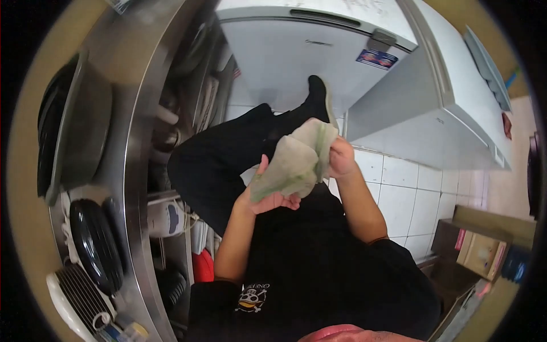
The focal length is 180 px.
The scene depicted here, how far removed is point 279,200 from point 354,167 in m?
0.190

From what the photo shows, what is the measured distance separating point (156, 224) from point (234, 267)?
1.002ft

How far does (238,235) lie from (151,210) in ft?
1.024

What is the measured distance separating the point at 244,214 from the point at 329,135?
0.248 metres

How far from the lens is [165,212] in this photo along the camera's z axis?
1.658 ft

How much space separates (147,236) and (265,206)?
12.73 inches

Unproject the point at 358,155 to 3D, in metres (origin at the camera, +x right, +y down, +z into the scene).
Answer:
(0.544, -0.138, 1.011)

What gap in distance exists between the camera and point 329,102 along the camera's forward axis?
53.0 centimetres

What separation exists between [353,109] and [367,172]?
425 millimetres

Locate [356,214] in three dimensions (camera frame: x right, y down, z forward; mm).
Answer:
(176, 79, 332)

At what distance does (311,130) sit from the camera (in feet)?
0.831

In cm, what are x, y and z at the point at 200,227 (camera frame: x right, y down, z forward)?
(-36.8, 25.5, 81.2)

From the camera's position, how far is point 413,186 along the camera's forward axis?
3.332 feet

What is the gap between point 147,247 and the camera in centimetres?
33.9

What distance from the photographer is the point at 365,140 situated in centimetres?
97.8

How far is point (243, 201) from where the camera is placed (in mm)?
384

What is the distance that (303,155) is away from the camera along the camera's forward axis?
24.3cm

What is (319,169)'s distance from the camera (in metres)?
0.301
